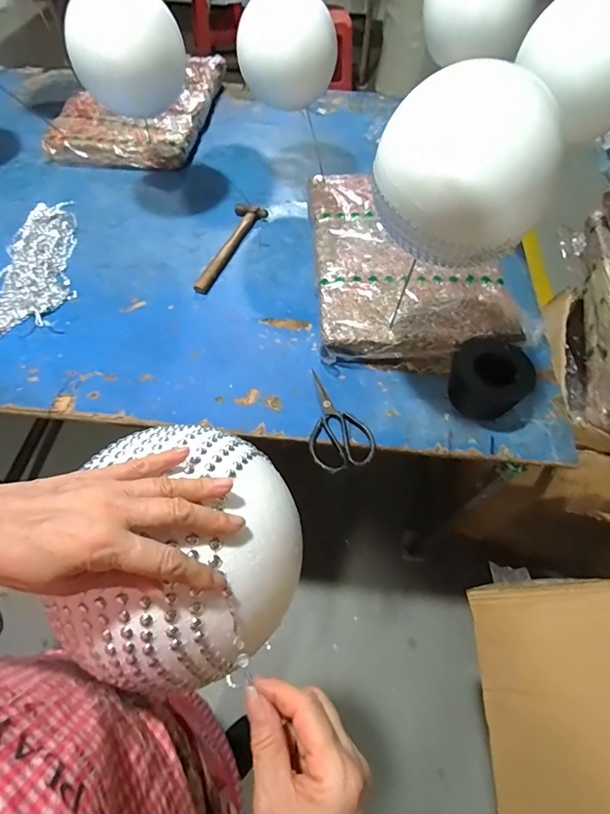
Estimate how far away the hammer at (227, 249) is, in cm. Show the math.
Edges: (258, 206), (193, 289)
Actual size across the line of sight: about 21.3 cm
Size in pixels = sqrt((258 - 193)^2 + (289 - 206)^2) = 105 px
Focal length: about 430 px
Distance from the camera = focal length * actual size / size in pixels = 430 * 21.3 / 105 = 87.2 cm
